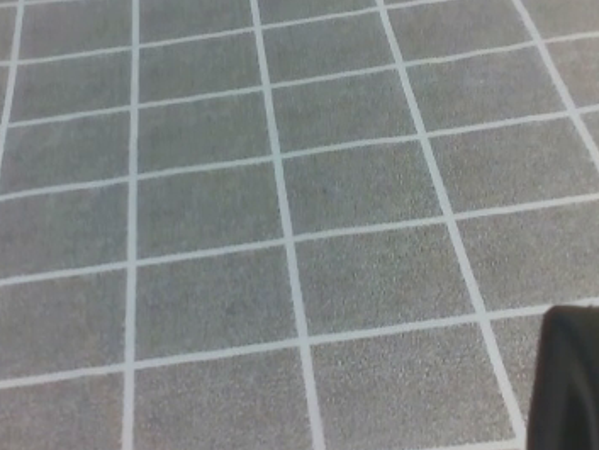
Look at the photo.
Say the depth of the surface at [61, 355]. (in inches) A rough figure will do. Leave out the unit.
12
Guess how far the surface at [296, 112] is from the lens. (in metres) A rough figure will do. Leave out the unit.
0.36
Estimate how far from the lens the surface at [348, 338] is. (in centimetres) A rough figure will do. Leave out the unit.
29
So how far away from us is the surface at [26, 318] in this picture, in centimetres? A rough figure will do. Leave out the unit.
31
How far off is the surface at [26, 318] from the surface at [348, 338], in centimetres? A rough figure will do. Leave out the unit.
10
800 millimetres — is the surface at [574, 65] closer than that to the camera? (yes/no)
yes
